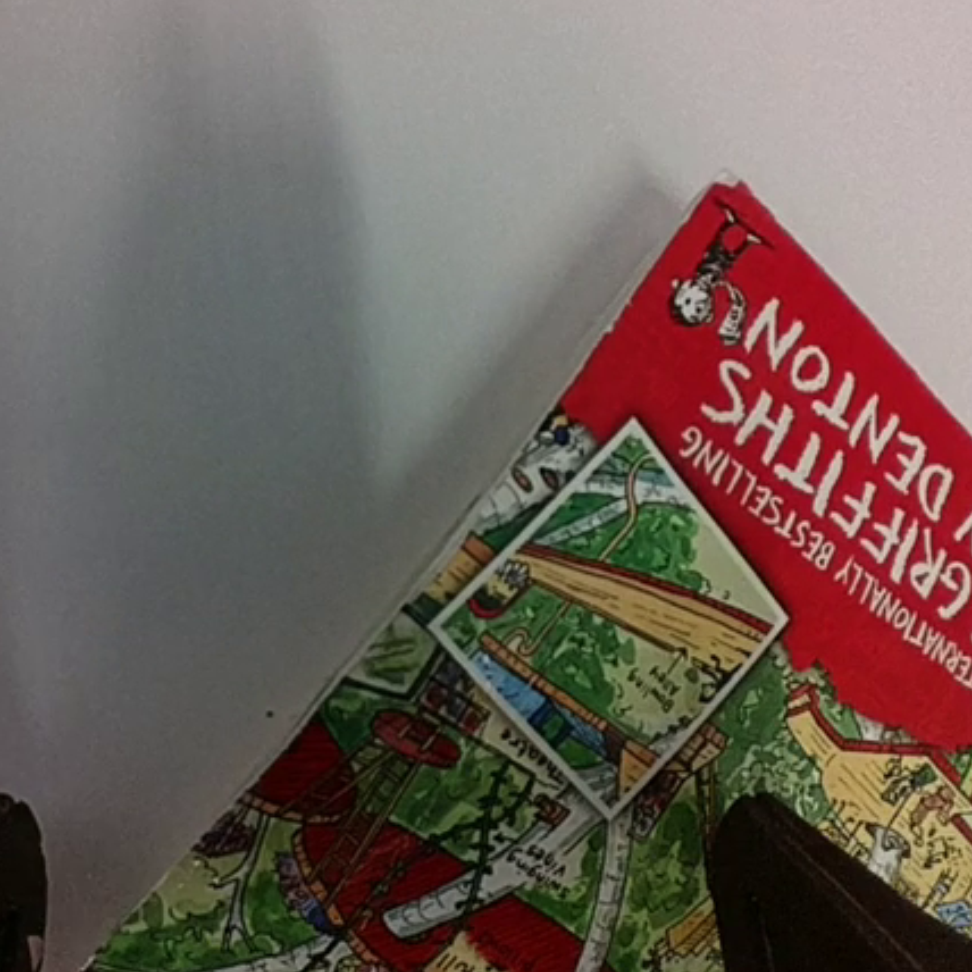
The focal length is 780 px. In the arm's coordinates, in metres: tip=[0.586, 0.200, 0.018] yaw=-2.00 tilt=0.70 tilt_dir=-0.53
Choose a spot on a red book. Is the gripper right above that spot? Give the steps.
Red book: at (707, 593)
Spot straight below the gripper: (411, 846)
Gap right in the picture ≈ 0.039 m
Gap up in the picture ≈ 0.033 m
Picture right, in the arm's axes = (cos(yaw), sin(yaw)) = (cos(-2.00), sin(-2.00)) = (-0.416, -0.909)
Picture up, in the arm's axes = (-sin(yaw), cos(yaw)) = (0.909, -0.416)
Move = gap right × picture right + gap up × picture up = 0.039 × (-0.416, -0.909) + 0.033 × (0.909, -0.416) = (0.014, -0.049) m
Goal = tip + move = (0.586, 0.200) + (0.014, -0.049) = (0.600, 0.151) m
Distance to move = √(0.014² + (-0.049)²) = 0.051 m
Lined up (within 0.02 m)? 0.051 ≥ 0.02, so no
